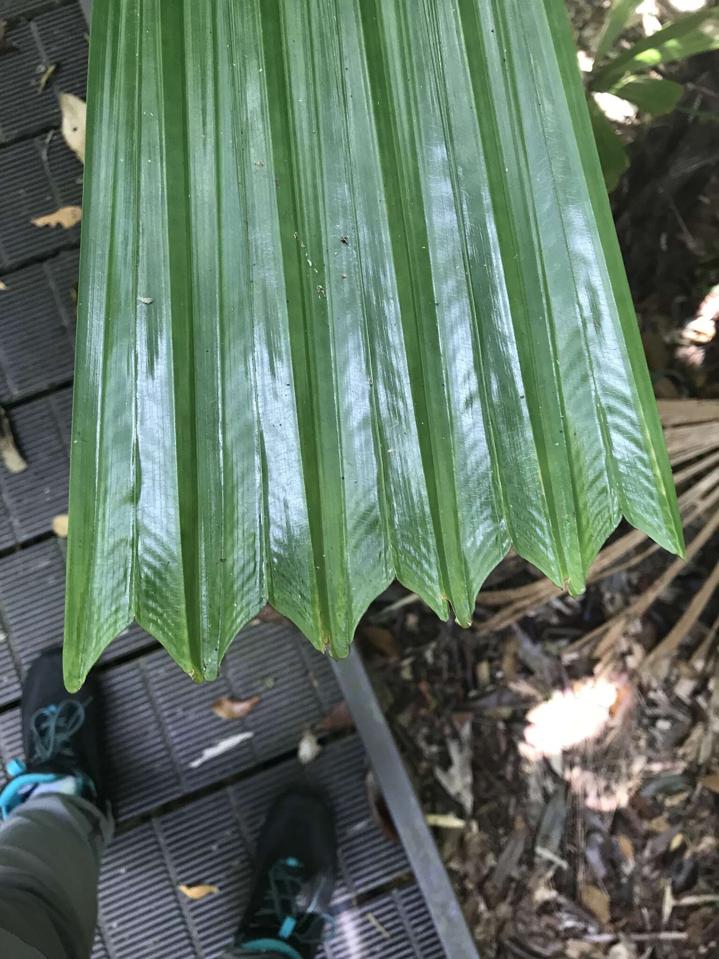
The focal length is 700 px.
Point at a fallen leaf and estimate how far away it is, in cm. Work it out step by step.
Pixel: (459, 769)
Edge pixels: (465, 723), (465, 812)
Span in pixels = 812 - 723 = 89 px
Real span ~ 13.0 cm
Depth = focal length * real span / span in pixels = 700 * 13.0 / 89 = 102.2 cm
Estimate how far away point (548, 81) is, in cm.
57.2
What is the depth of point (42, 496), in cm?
103.1
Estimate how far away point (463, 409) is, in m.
0.57
